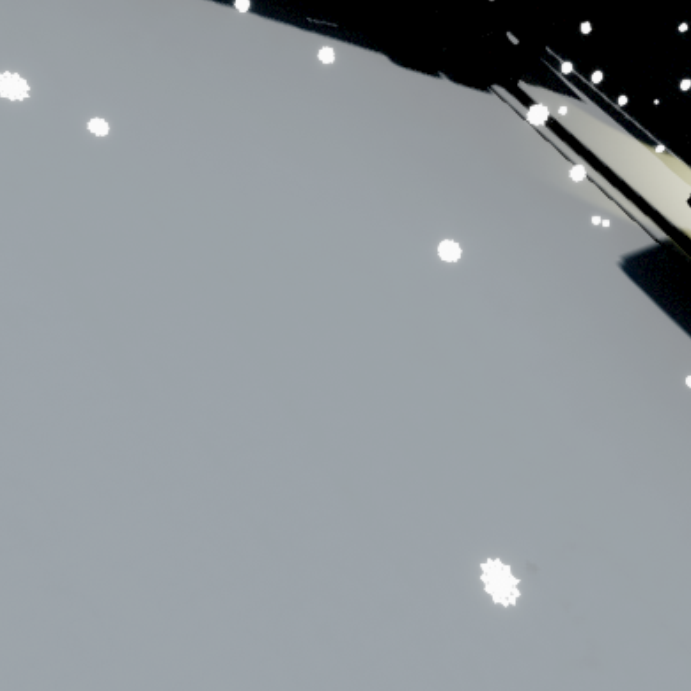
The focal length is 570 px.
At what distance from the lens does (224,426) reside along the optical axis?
11.9ft

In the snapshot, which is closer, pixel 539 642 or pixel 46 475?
pixel 46 475

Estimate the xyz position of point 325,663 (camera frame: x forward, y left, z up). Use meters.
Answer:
(2.96, 0.10, -1.65)

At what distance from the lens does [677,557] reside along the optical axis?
456cm

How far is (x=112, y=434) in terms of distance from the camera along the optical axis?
10.8ft

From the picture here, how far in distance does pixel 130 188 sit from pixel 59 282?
1.22 metres

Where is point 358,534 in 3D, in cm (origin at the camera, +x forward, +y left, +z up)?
(353, -9, -117)

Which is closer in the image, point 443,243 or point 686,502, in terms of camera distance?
point 443,243

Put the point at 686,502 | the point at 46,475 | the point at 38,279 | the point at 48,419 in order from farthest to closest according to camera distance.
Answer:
the point at 686,502 > the point at 38,279 > the point at 48,419 > the point at 46,475

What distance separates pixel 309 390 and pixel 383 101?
219 inches

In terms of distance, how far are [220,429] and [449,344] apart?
7.72 feet

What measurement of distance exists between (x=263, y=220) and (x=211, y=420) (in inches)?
86.1

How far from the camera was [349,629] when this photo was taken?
10.3ft

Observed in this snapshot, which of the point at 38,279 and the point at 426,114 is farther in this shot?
the point at 426,114

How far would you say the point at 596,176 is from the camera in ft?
32.2

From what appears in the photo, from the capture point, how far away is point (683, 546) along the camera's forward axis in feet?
15.3

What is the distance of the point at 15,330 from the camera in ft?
11.4

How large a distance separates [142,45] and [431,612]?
20.4ft

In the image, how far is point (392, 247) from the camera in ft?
18.8

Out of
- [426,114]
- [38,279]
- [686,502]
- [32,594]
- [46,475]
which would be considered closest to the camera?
[32,594]

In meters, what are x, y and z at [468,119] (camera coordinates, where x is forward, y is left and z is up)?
(9.08, -2.01, 3.67)

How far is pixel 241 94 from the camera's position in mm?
6457

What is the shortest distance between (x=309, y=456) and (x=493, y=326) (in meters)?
2.69
